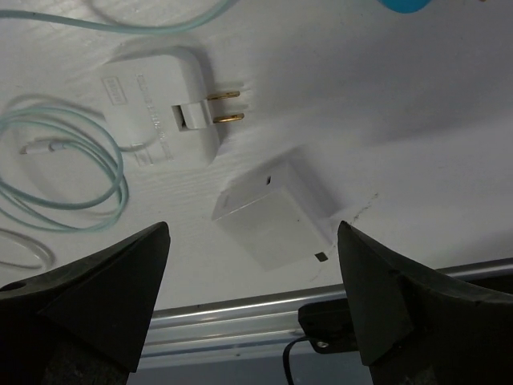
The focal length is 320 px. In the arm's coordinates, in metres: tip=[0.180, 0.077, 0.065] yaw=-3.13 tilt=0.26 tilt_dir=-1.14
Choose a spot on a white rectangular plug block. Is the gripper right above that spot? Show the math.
White rectangular plug block: at (269, 212)
Spot straight below the gripper: (262, 177)
Error right in the image ~ 0.005 m
Error up in the image ~ -0.016 m
Image right, in the arm's axes = (cos(yaw), sin(yaw)) = (cos(-3.13), sin(-3.13)) = (-1.000, -0.012)
Image up, in the arm's axes = (-sin(yaw), cos(yaw)) = (0.012, -1.000)
Move = error right * image right + error up * image up = 0.005 * (-1.000, -0.012) + (-0.016) * (0.012, -1.000) = (-0.005, 0.016) m
Target = tip + move = (0.180, 0.077) + (-0.005, 0.016) = (0.175, 0.093) m
Distance to move = sqrt((-0.005)**2 + 0.016**2) = 0.017 m
Lined up (within 0.02 m)? 0.017 < 0.02, so yes
